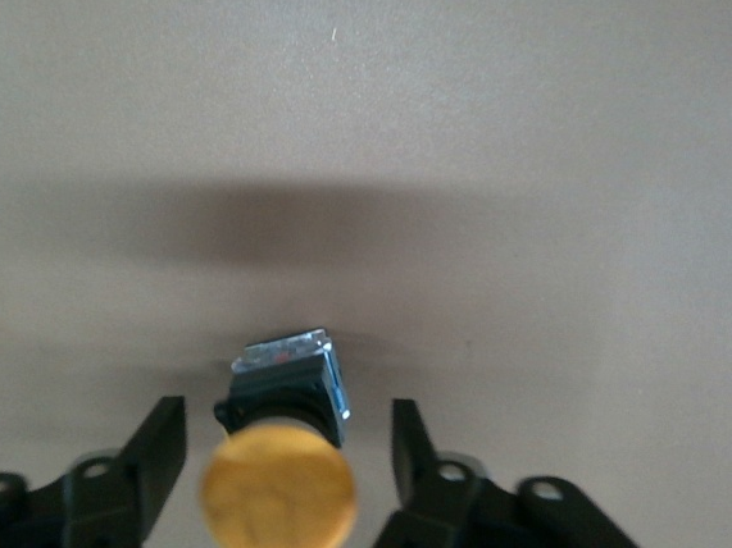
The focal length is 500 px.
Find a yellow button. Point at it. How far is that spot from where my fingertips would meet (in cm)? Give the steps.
Where the fingertips would meet: at (292, 423), depth: about 16.4 cm
Yellow button: at (277, 484), depth: about 11.6 cm
Ahead = object depth - fingertip depth = 11.6 - 16.4 = -4.8 cm
Right of the fingertips: about 0.0 cm
Down from the fingertips: about -0.3 cm
Straight-line distance = sqrt(ahead^2 + right^2 + down^2) = sqrt((-4.8)^2 + 0.0^2 + (-0.3)^2) = 4.8 cm
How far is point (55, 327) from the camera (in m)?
0.19
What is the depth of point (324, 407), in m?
0.15
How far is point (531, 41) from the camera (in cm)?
17.1
